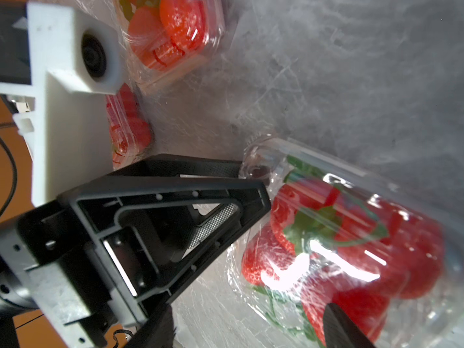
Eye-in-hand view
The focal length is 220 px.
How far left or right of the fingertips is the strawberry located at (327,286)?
Something like 37 millimetres to the right.
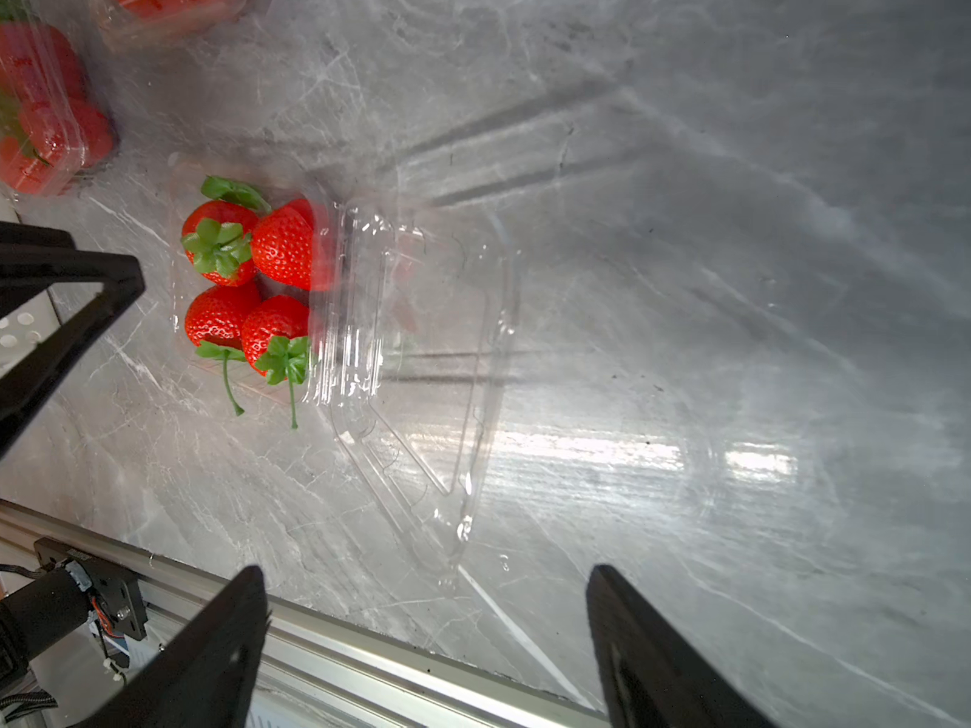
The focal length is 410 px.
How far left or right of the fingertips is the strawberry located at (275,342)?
Something like 73 millimetres to the left.
